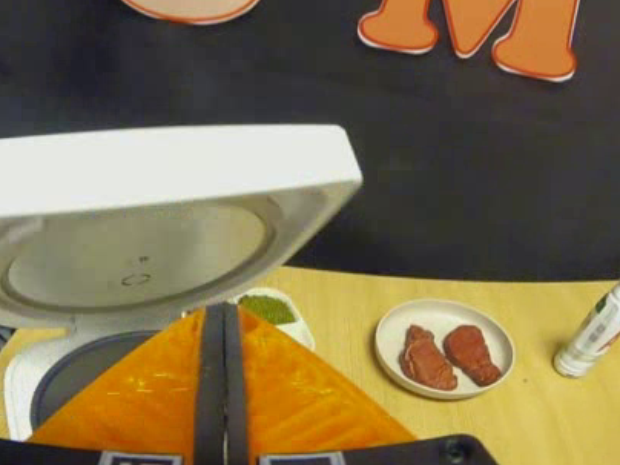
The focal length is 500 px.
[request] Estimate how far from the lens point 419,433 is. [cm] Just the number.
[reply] 50.3
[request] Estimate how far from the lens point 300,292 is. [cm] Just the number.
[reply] 70.4
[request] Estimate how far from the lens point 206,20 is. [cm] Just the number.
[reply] 61.3
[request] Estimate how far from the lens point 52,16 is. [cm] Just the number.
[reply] 60.5
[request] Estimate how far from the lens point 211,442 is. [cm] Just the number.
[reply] 9.3
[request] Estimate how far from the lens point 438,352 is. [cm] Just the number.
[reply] 61.5
